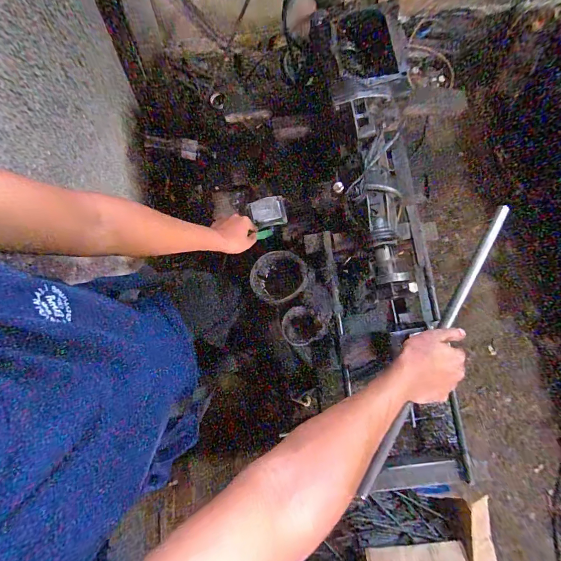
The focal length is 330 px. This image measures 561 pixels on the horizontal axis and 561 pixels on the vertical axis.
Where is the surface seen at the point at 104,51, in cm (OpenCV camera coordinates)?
(-59.3, -77.3, 109.3)

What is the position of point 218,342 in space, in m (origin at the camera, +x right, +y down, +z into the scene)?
(-0.135, 0.133, 0.708)

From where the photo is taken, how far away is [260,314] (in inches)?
28.76

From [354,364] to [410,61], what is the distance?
1.57 metres

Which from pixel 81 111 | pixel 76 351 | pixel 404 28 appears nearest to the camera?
pixel 76 351

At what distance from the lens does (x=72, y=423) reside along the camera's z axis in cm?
51.7

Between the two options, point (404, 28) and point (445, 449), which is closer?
point (445, 449)

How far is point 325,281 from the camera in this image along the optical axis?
2.328 ft

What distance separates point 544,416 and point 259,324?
127.5 cm

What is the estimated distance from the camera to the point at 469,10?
1506mm

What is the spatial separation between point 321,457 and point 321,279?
439mm

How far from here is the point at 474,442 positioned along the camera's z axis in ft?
4.23

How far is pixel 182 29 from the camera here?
1.53 metres

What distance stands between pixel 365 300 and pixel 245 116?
57.0 centimetres

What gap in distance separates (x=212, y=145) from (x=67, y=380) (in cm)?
74.0

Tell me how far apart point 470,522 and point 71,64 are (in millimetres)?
1945

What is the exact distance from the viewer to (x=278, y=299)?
2.386ft

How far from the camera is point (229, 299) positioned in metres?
0.73

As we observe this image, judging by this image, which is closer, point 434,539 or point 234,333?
point 234,333

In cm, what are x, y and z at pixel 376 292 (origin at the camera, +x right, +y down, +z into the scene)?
(19.5, 2.4, 67.2)

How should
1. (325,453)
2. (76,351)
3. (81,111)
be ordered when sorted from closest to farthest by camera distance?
(325,453)
(76,351)
(81,111)

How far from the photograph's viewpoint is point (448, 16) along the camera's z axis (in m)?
1.52

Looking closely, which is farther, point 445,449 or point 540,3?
point 540,3
